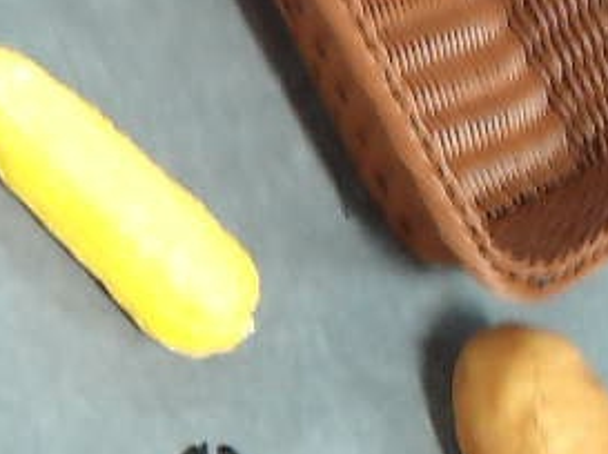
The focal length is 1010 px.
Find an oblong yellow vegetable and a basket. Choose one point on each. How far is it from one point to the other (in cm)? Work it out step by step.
Oblong yellow vegetable: pixel (130, 221), depth ≈ 33.4 cm
Basket: pixel (526, 119), depth ≈ 50.8 cm
Gap across the image ≈ 19.5 cm
Depth gap = 50.8 - 33.4 = 17.4 cm
Distance = √(gap across the image² + depth gap²) = √(19.5² + 17.4²) = 26.1 cm
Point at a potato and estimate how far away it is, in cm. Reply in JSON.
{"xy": [544, 432], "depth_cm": 37.9}
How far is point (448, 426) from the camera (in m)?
0.425
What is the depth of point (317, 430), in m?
0.392
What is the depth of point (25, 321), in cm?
34.7
